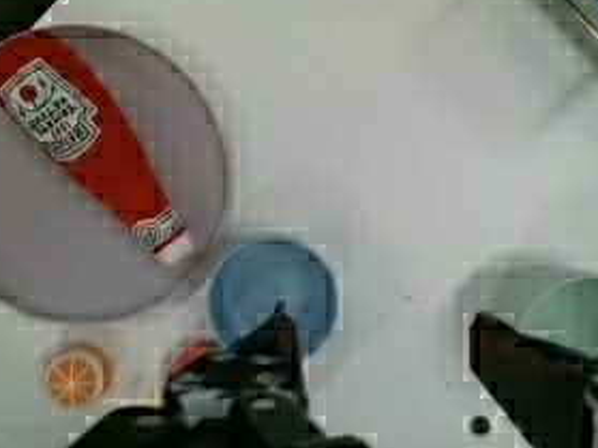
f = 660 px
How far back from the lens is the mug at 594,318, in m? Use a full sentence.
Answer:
The mug at 594,318 is at a depth of 0.574 m.
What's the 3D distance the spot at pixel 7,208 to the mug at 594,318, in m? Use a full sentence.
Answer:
The real-world distance between the spot at pixel 7,208 and the mug at 594,318 is approximately 0.496 m.
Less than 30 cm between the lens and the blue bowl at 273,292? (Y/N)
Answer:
N
